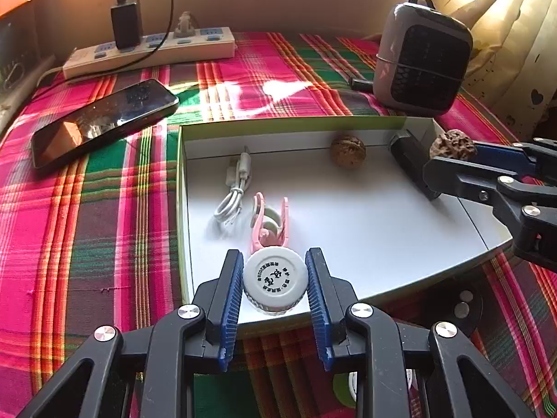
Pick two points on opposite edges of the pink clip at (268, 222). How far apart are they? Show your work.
Physical size ≈ 2.2 cm
Edge pixels: (253, 222), (288, 223)
Apparent size = sqrt((288 - 253)^2 + (223 - 222)^2) = 35 px
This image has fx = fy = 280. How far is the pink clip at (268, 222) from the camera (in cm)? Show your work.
Distance = focal length * physical size / apparent size = 280 * 2.2 / 35 = 17.6 cm
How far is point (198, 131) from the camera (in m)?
0.203
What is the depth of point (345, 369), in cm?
6.5
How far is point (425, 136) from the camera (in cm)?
25.9
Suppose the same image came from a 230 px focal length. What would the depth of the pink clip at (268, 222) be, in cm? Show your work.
Distance = focal length * physical size / apparent size = 230 * 2.2 / 35 = 14.5 cm
